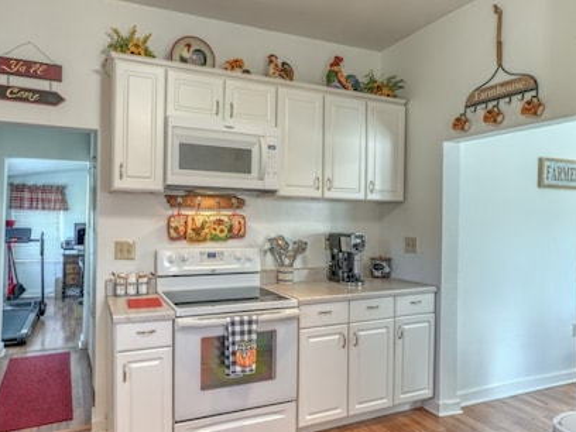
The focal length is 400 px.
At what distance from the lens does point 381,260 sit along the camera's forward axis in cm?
348

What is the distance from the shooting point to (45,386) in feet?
10.1

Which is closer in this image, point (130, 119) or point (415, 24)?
point (130, 119)

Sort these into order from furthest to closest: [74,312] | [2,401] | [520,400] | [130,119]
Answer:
[74,312]
[520,400]
[2,401]
[130,119]

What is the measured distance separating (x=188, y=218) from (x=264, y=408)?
133 centimetres

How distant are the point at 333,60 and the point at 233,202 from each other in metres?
1.45

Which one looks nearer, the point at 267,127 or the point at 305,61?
the point at 267,127

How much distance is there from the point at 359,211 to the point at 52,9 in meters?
2.70

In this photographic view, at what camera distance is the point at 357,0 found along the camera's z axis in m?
2.78

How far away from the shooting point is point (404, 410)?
311cm

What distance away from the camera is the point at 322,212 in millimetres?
3377

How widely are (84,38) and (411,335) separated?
3.04m

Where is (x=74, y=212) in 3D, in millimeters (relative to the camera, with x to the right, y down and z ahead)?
(-3950, -60, 6989)

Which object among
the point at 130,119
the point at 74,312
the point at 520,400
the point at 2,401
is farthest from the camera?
the point at 74,312

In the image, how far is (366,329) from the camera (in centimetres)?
281

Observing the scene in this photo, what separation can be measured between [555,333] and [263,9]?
3.63 metres

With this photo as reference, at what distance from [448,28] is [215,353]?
2782 millimetres

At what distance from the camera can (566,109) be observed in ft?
7.83

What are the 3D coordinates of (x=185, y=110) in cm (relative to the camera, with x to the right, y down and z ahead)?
(-66, -67, 252)

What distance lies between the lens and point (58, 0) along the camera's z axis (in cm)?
244

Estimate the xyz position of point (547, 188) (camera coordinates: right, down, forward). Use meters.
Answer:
(2.19, -0.23, 3.74)

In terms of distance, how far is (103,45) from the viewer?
2.55m

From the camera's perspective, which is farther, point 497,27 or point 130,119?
point 497,27
